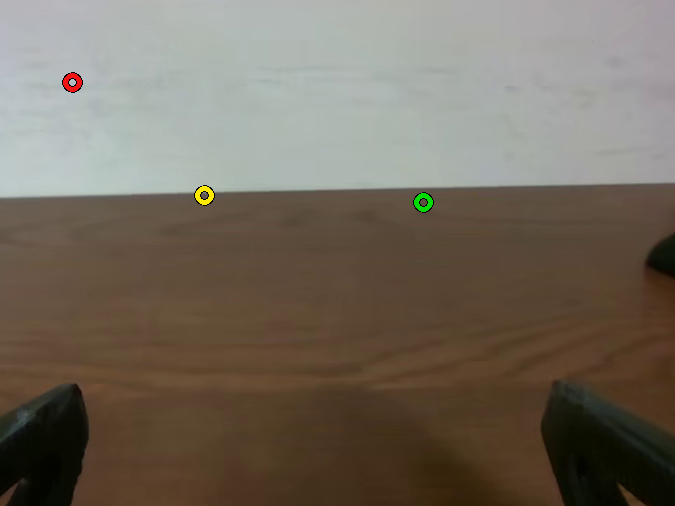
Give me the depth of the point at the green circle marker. It's 58.9cm away.
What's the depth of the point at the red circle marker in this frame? 51.2cm.
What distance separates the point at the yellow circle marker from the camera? I'd say 59.2cm.
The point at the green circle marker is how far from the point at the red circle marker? Close to 43.8cm.
